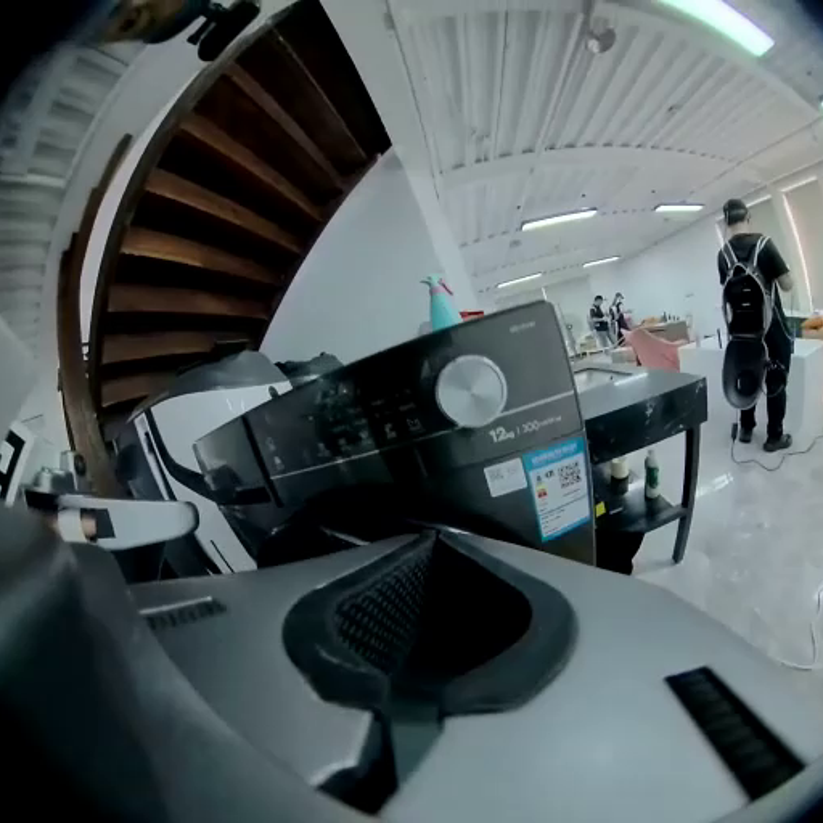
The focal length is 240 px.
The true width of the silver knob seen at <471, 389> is 65 mm.
